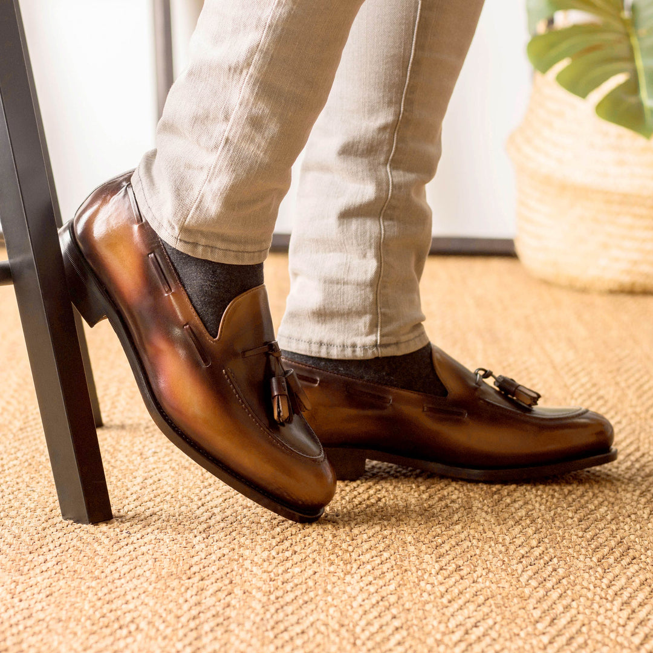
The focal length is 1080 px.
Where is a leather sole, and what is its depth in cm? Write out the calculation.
Position in the image: (106, 306)
Opposite edges: (58, 230), (294, 520)
Size in pixels = √((294 − 58)² + (520 − 230)²) = 374 px
True size ≈ 26.6 cm
Depth = focal length × true size / size in pixels = 1080 × 26.6 / 374 = 76.8 cm
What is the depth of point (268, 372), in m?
0.768
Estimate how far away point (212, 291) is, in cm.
74.8
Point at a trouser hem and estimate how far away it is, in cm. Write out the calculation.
Position in the image: (352, 349)
Opposite edges: (282, 348), (428, 343)
Size in pixels = √((428 − 282)² + (348 − 343)²) = 146 px
True size ≈ 11.7 cm
Depth = focal length × true size / size in pixels = 1080 × 11.7 / 146 = 86.5 cm
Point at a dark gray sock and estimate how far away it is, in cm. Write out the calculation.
Position in the image: (385, 370)
Opposite edges: (283, 354), (441, 382)
Size in pixels = √((441 − 283)² + (382 − 354)²) = 160 px
True size ≈ 12.9 cm
Depth = focal length × true size / size in pixels = 1080 × 12.9 / 160 = 87.1 cm
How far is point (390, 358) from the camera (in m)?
0.865
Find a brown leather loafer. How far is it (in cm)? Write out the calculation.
Position in the image: (193, 363)
Opposite edges: (80, 209), (318, 517)
Size in pixels = √((318 − 80)² + (517 − 209)²) = 389 px
True size ≈ 27.3 cm
Depth = focal length × true size / size in pixels = 1080 × 27.3 / 389 = 75.8 cm
